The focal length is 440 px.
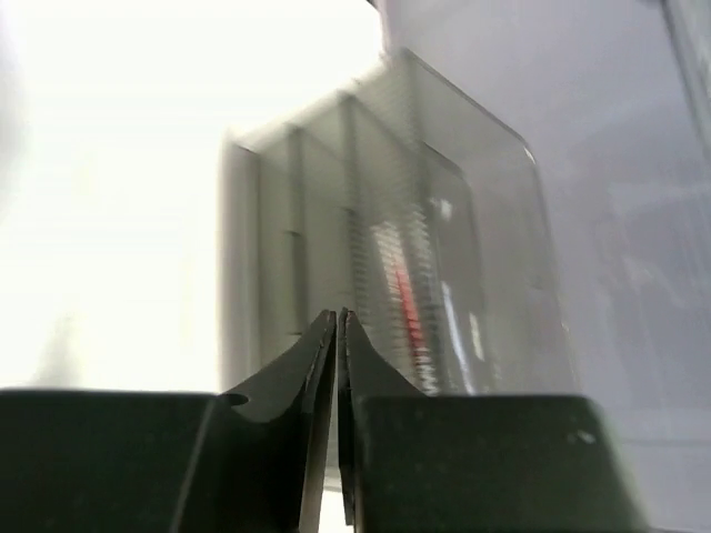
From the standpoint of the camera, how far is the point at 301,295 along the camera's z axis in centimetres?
28.5

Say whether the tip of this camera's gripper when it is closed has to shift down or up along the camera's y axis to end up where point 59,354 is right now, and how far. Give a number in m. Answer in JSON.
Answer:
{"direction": "down", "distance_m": 0.026}

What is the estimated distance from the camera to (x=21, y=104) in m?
0.235

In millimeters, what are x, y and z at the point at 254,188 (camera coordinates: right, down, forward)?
(-78, -65, 335)

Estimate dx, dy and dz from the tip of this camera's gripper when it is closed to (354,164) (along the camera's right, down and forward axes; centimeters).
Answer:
(0.6, -8.4, 12.3)

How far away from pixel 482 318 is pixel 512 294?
3.3 cm

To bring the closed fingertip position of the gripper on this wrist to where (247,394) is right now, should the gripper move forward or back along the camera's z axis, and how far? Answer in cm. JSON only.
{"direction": "back", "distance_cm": 7.0}

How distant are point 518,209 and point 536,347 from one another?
0.122m

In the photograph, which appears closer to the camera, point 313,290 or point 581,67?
point 313,290

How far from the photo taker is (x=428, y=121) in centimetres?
33.9

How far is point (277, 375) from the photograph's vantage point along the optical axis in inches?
3.56

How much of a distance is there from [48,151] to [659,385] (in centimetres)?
44.5

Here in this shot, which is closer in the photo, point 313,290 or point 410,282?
point 410,282

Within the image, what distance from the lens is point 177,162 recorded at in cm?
30.1

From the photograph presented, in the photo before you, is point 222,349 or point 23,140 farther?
point 222,349

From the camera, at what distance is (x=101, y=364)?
23.7 centimetres

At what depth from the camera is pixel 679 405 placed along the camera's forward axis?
0.325m

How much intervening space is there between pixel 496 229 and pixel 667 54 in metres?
0.199

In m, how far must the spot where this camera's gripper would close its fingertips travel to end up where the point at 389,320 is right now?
0.093

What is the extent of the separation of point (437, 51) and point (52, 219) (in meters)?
0.461

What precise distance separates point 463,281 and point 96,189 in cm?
28.8

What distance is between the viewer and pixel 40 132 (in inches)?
9.40

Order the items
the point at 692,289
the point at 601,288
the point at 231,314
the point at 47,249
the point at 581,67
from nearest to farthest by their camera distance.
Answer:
1. the point at 47,249
2. the point at 231,314
3. the point at 692,289
4. the point at 601,288
5. the point at 581,67

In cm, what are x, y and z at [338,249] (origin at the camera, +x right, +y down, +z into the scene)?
(-1.1, -1.5, 26.9)

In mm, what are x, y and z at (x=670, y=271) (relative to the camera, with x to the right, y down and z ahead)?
(248, -1, 339)

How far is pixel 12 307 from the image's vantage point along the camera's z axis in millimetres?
212

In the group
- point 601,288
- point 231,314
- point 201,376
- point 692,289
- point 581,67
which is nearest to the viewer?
point 201,376
